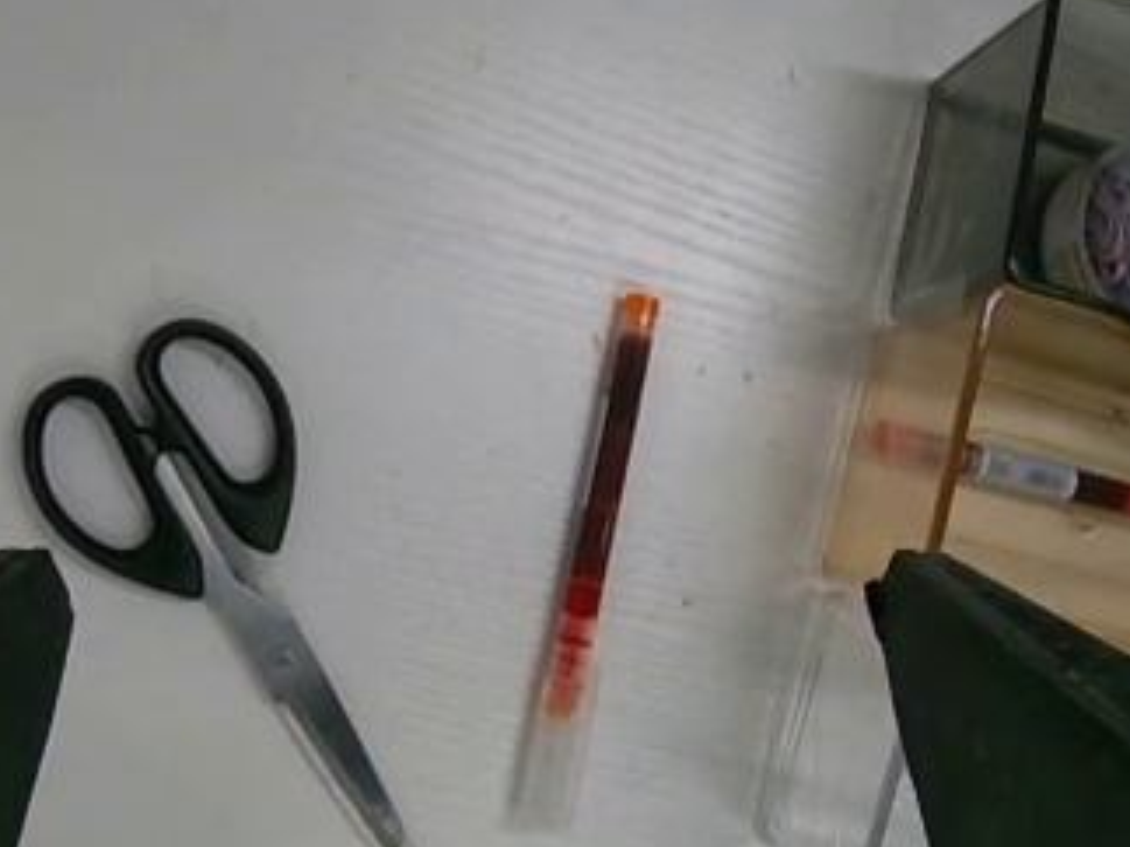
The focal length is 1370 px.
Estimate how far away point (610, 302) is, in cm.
36.4
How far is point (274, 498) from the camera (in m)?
0.339
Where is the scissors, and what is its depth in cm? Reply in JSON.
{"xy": [215, 516], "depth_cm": 33.7}
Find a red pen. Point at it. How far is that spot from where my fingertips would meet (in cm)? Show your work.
Where the fingertips would meet: at (469, 578), depth ≈ 14.9 cm
Red pen: at (565, 691), depth ≈ 35.4 cm
Ahead = object depth - fingertip depth = 35.4 - 14.9 = 20.5 cm
Right of the fingertips ≈ 1.7 cm
Down from the fingertips ≈ 5.1 cm
Total distance = sqrt(ahead^2 + right^2 + down^2) = sqrt(20.5^2 + 1.7^2 + 5.1^2) = 21.2 cm
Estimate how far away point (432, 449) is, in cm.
35.3
